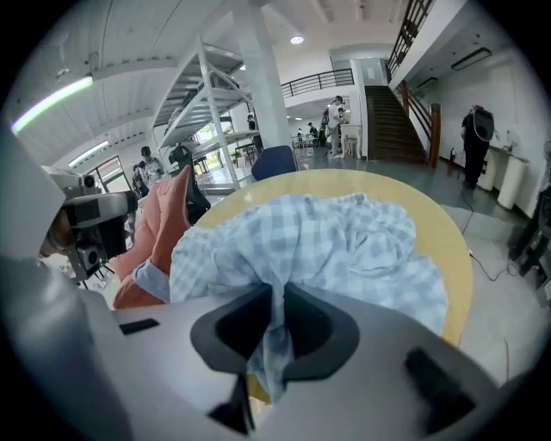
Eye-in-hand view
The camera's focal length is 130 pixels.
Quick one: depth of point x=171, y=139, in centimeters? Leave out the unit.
150.0

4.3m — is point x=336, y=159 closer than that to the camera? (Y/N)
Y.

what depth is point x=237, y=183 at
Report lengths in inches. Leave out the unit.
43.2

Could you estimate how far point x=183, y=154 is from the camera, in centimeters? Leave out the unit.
105.4

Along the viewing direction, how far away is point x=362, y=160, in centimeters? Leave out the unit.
228.1

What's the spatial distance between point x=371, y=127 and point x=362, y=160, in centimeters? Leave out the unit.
69.9

